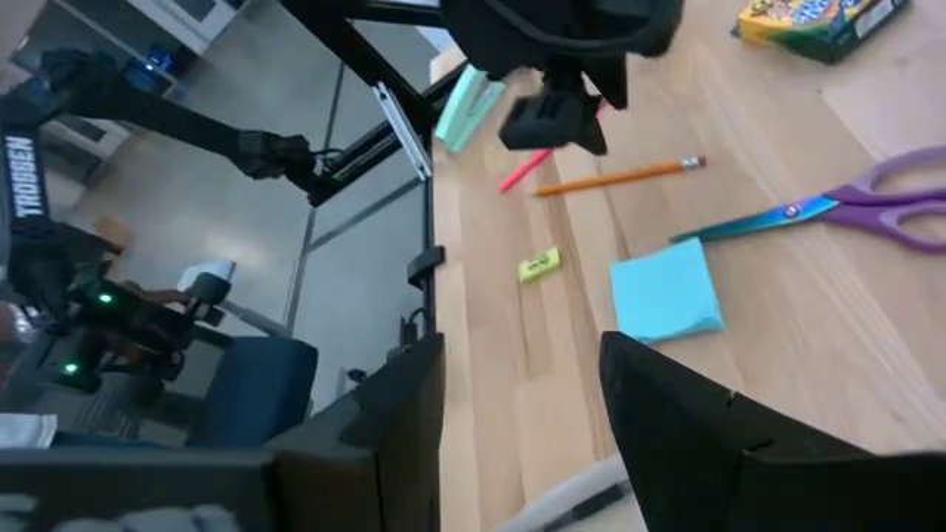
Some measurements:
In end-effector coordinates, the vertical delta from the gripper's pointing axis to the yellow-green crayon box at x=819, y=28 is 0.104 metres up.
To grasp the orange pencil, the jaws have to slide right.
The separation between the fingertips and the purple-handled scissors measures 0.344 metres.
Measured from the camera, the yellow-green crayon box is 0.387 metres away.
Relative to the end effector, the yellow-green crayon box falls on the right.
